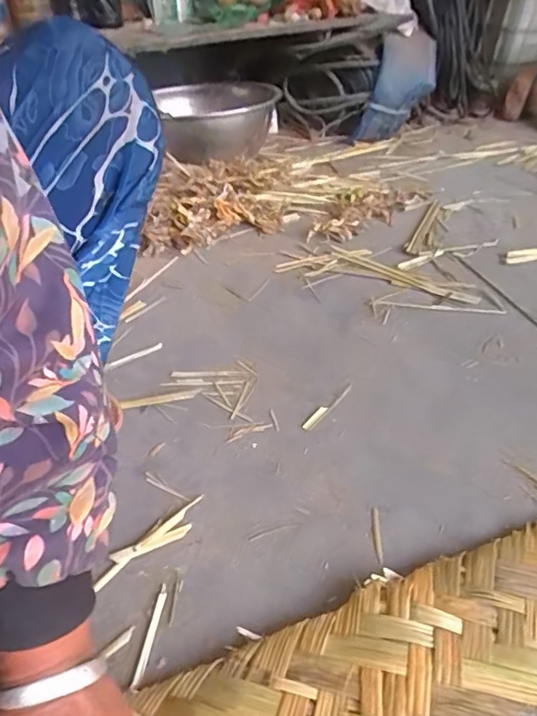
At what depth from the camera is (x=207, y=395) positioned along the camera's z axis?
64.1 centimetres

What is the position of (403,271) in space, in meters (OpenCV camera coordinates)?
(0.234, -0.145, 0.907)

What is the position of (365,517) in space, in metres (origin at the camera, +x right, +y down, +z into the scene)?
(0.097, 0.160, 0.504)

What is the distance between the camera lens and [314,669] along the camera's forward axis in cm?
36.9

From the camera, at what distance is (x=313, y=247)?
977mm

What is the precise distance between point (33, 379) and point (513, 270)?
34.76 inches

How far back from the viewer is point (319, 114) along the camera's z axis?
152.9 centimetres

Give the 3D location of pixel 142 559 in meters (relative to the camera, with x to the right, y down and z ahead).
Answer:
(-0.118, 0.188, 0.466)

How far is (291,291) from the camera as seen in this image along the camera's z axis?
853 millimetres

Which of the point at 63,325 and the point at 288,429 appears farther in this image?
the point at 288,429

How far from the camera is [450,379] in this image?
2.220 ft

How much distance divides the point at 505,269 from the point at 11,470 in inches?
35.18

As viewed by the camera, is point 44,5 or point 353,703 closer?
point 353,703

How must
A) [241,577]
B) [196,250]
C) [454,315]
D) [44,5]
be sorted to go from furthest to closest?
[44,5] > [196,250] > [454,315] > [241,577]

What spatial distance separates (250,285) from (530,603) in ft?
2.03

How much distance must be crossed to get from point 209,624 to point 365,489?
208 millimetres

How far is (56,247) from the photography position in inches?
11.01

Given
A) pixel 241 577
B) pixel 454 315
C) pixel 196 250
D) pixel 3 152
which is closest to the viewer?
pixel 3 152

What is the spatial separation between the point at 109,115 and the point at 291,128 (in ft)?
4.64

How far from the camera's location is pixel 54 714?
288mm

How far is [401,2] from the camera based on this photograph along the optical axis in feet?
4.58

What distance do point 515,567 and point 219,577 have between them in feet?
0.86
